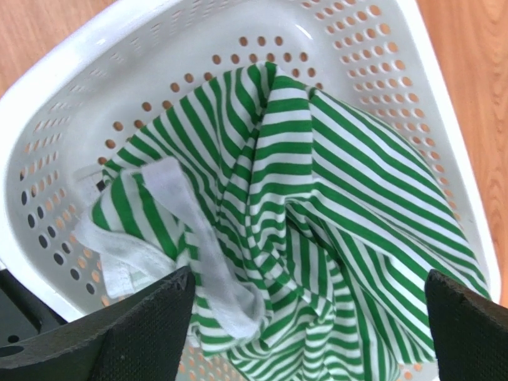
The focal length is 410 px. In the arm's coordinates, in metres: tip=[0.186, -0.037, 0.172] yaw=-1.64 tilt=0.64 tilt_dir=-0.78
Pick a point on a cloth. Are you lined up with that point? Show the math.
Cloth: at (270, 189)
Going straight down, the gripper lands at: (259, 227)
Offset right in the picture ≈ 0.007 m
Offset up in the picture ≈ 0.018 m
Picture right, in the arm's axes = (cos(yaw), sin(yaw)) = (cos(-1.64), sin(-1.64)) = (-0.069, -0.998)
Picture up, in the arm's axes = (-sin(yaw), cos(yaw)) = (0.998, -0.069)
Move = offset right × picture right + offset up × picture up = 0.007 × (-0.069, -0.998) + 0.018 × (0.998, -0.069) = (0.017, -0.008) m
Goal = tip + move = (0.186, -0.037) + (0.017, -0.008) = (0.203, -0.045) m
Distance to move = √(0.017² + (-0.008)²) = 0.019 m
Lined up (within 0.02 m)? 0.019 < 0.02, so yes
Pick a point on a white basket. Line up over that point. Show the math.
White basket: at (351, 44)
Going straight down, the gripper lands at: (259, 227)
Offset right in the picture ≈ 0.091 m
Offset up in the picture ≈ 0.082 m
Picture right, in the arm's axes = (cos(yaw), sin(yaw)) = (cos(-1.64), sin(-1.64)) = (-0.069, -0.998)
Picture up, in the arm's axes = (-sin(yaw), cos(yaw)) = (0.998, -0.069)
Move = offset right × picture right + offset up × picture up = 0.091 × (-0.069, -0.998) + 0.082 × (0.998, -0.069) = (0.076, -0.096) m
Goal = tip + move = (0.186, -0.037) + (0.076, -0.096) = (0.262, -0.133) m
Distance to move = √(0.076² + (-0.096)²) = 0.122 m
Lined up already (within 0.02 m)? 0.122 ≥ 0.02, so no
